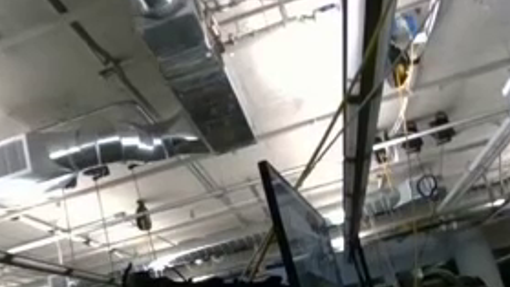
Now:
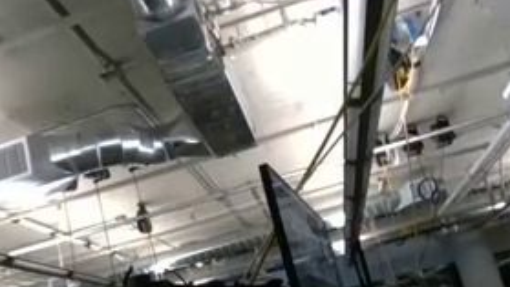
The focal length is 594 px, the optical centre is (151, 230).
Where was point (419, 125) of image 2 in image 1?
[418, 122]
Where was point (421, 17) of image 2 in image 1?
[420, 14]
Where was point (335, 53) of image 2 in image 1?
[334, 50]
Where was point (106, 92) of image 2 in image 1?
[105, 89]
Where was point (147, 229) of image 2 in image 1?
[146, 226]
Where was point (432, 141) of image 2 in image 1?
[431, 138]
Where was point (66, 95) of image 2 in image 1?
[65, 93]
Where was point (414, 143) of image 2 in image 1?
[413, 140]
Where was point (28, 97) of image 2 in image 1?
[27, 94]
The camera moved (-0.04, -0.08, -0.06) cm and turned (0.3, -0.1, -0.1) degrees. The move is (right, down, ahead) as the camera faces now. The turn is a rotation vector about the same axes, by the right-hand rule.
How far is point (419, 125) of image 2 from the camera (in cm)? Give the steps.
In image 1: (418, 122)
Lens distortion: small
Corrected for the turn = (418, 122) rotated by (-0.3, 0.1, 0.1) degrees = (419, 126)
Disparity in y = 126 − 125 = 1 px, too small to triangulate
Depth by eye ≈ 481.8 cm
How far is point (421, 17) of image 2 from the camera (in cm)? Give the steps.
In image 1: (420, 14)
Lens distortion: small
Corrected for the turn = (420, 14) rotated by (-0.3, 0.1, 0.1) degrees = (421, 18)
Disparity in y = 18 − 17 = 1 px, too small to triangulate
Depth by eye ≈ 347.0 cm
